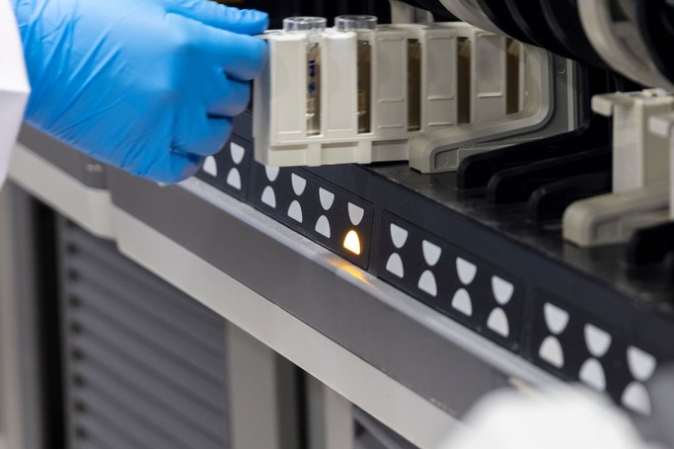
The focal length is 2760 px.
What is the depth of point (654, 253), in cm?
119.1
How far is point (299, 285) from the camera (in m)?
1.390
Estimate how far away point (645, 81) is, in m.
1.234
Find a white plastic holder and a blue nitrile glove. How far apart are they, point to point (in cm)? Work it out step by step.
White plastic holder: at (401, 95), depth ≈ 135.3 cm
Blue nitrile glove: at (137, 72), depth ≈ 136.0 cm
Offset in the image plane ≈ 13.1 cm
Depth offset = 136.0 - 135.3 = 0.7 cm
Straight-line distance = √(offset in the image plane² + depth offset²) = √(13.1² + 0.7²) = 13.1 cm
